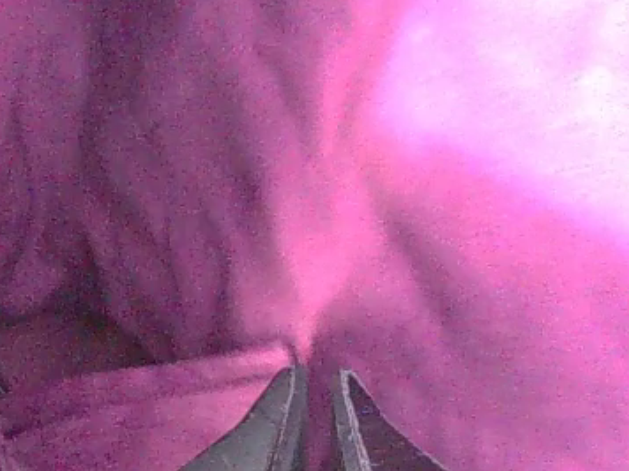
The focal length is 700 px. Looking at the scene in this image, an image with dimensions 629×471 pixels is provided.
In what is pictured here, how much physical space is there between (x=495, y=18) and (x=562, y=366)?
5.8 cm

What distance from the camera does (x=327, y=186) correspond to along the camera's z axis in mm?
146

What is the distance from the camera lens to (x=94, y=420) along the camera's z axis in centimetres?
18.7

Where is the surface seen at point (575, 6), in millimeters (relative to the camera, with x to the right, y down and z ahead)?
(38, -34, 104)

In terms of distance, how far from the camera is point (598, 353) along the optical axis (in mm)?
109

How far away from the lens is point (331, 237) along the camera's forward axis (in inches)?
5.80

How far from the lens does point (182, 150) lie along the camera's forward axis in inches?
7.08

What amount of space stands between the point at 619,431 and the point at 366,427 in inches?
1.64

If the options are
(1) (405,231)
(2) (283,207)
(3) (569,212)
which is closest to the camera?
(3) (569,212)

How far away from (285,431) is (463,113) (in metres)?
0.061

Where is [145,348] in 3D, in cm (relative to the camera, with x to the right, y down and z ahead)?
(-5.0, 3.4, 20.5)

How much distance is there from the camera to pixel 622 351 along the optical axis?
10.6 centimetres

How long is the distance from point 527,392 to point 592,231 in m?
0.031

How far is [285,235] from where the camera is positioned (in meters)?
0.158

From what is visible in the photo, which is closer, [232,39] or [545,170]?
[545,170]

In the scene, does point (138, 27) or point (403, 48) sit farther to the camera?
point (138, 27)

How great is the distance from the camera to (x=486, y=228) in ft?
0.395

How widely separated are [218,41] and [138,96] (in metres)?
0.036

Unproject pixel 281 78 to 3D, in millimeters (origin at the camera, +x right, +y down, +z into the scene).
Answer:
(-7, -33, 151)

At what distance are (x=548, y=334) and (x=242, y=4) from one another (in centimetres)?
9.5

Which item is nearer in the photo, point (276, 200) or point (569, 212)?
point (569, 212)

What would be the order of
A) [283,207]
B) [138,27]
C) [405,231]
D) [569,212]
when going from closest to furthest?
1. [569,212]
2. [405,231]
3. [283,207]
4. [138,27]

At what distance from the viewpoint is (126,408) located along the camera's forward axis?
183mm
